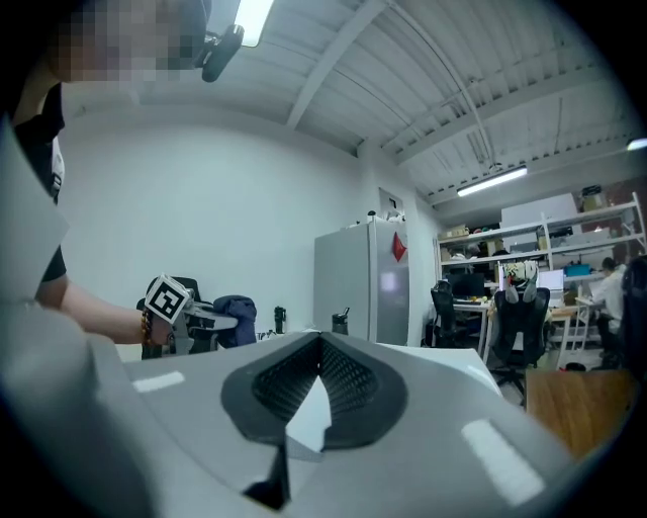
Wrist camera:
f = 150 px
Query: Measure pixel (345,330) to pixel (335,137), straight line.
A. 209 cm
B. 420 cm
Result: A.
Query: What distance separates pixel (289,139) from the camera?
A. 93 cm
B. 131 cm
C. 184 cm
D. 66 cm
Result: B.
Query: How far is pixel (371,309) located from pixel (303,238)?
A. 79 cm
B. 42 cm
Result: A.
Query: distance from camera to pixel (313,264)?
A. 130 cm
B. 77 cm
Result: A.
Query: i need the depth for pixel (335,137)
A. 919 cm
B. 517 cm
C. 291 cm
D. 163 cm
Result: D.
